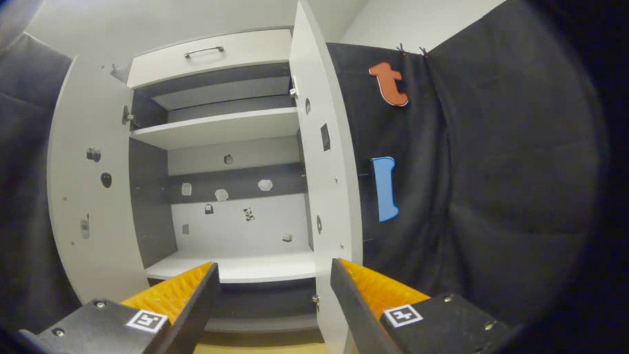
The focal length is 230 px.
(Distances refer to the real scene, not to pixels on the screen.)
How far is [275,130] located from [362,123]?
1.415 feet

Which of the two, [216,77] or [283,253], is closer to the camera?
[216,77]

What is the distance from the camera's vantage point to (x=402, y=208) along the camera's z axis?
969mm

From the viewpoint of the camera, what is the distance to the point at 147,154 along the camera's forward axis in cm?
53.0

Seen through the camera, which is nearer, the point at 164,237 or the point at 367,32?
the point at 164,237

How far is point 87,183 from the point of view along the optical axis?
0.247m

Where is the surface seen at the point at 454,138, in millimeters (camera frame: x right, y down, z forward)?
(771, -220, 996)

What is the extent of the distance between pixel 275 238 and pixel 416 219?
0.685 meters

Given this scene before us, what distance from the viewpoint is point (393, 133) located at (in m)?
0.971

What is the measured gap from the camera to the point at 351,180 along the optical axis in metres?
0.260

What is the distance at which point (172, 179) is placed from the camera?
693 mm

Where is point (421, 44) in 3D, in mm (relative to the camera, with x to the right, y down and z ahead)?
(794, -987, 1103)

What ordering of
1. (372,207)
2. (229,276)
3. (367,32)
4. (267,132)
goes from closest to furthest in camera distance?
(229,276), (267,132), (372,207), (367,32)

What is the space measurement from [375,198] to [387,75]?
0.702m

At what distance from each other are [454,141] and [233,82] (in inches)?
43.13

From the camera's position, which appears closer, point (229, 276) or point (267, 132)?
point (229, 276)

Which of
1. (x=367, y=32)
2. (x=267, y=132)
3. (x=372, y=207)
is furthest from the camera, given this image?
(x=367, y=32)

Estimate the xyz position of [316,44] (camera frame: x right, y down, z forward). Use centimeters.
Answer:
(1.4, -21.6, 26.5)

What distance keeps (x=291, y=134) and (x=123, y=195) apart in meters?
0.593

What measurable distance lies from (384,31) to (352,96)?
120.4 centimetres

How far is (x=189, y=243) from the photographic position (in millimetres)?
692

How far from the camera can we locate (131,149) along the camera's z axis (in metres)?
0.440

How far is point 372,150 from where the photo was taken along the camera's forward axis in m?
0.940
